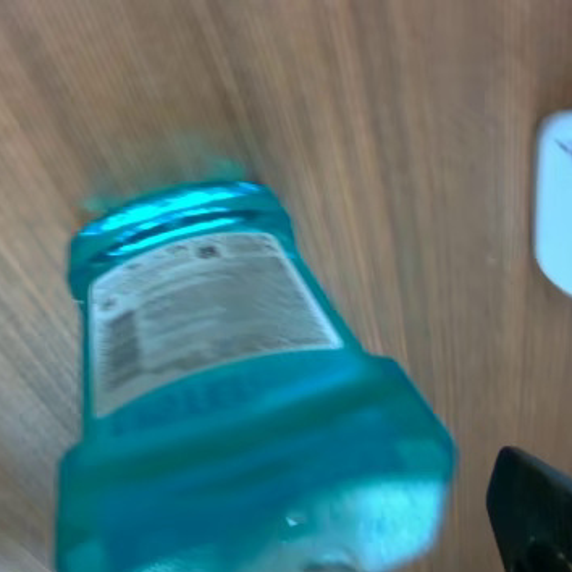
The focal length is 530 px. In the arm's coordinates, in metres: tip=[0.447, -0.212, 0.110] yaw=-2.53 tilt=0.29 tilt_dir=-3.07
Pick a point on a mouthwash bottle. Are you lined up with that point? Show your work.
Mouthwash bottle: at (256, 469)
Going straight down, the gripper lands at: (206, 423)
Error right in the image ≈ 0.007 m
Error up in the image ≈ -0.001 m
Image right, in the arm's axes = (cos(yaw), sin(yaw)) = (cos(-2.53), sin(-2.53)) = (-0.819, -0.574)
Image up, in the arm's axes = (-sin(yaw), cos(yaw)) = (0.574, -0.819)
Move = error right × image right + error up × image up = 0.007 × (-0.819, -0.574) + (-0.001) × (0.574, -0.819) = (-0.006, -0.003) m
Goal = tip + move = (0.447, -0.212) + (-0.006, -0.003) = (0.441, -0.215) m
Length of the move = √((-0.006)² + (-0.003)²) = 0.007 m
Lined up (within 0.02 m)? 0.007 < 0.02, so yes
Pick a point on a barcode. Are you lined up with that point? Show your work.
Barcode: at (120, 346)
Going straight down, the gripper lands at: (206, 423)
Error right in the image ≈ -0.015 m
Error up in the image ≈ -0.007 m (measured parallel to the ground, though from here the point appears above the landing spot)
Image right, in the arm's axes = (cos(yaw), sin(yaw)) = (cos(-2.53), sin(-2.53)) = (-0.819, -0.574)
Image up, in the arm's axes = (-sin(yaw), cos(yaw)) = (0.574, -0.819)
Move = error right × image right + error up × image up = -0.015 × (-0.819, -0.574) + (-0.007) × (0.574, -0.819) = (0.008, 0.014) m
Goal = tip + move = (0.447, -0.212) + (0.008, 0.014) = (0.455, -0.198) m
Length of the move = √(0.008² + 0.014²) = 0.016 m
Lined up (within 0.02 m)? 0.016 < 0.02, so yes
